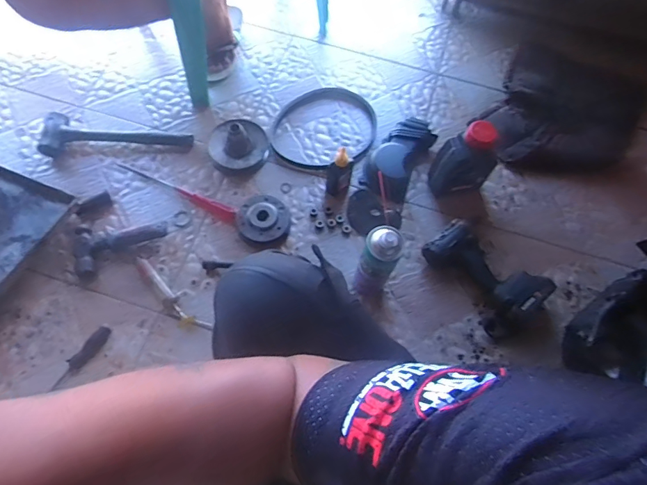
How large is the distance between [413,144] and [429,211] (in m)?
0.158

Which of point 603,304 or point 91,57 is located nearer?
point 603,304

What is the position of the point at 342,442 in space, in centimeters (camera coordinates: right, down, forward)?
(1.1, 12.0, 26.7)

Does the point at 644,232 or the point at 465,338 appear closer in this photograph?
the point at 465,338

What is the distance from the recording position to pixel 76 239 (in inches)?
35.73

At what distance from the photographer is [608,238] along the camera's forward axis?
3.224 feet

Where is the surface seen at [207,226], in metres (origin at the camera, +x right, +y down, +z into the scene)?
(-0.247, -0.033, 0.952)

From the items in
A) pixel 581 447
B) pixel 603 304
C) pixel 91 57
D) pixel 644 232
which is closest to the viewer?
pixel 581 447

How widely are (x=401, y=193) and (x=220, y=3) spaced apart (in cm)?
60.0

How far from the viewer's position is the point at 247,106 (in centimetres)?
110.8

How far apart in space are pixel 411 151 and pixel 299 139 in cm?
26.7

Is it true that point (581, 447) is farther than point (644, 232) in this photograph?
No

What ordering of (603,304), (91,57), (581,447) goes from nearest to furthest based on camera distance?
(581,447), (603,304), (91,57)

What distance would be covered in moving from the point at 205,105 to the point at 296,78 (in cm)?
24.8

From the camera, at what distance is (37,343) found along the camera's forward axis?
0.846m

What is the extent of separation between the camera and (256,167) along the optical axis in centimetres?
103.5

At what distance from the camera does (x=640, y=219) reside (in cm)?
101.0

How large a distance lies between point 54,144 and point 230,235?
1.470 feet

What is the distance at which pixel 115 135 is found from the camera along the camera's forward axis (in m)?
1.049

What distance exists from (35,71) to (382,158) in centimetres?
89.7

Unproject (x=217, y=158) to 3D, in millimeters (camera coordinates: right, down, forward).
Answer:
(-239, -189, 1006)

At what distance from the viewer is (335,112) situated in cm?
110.9

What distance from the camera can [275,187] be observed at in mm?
1013
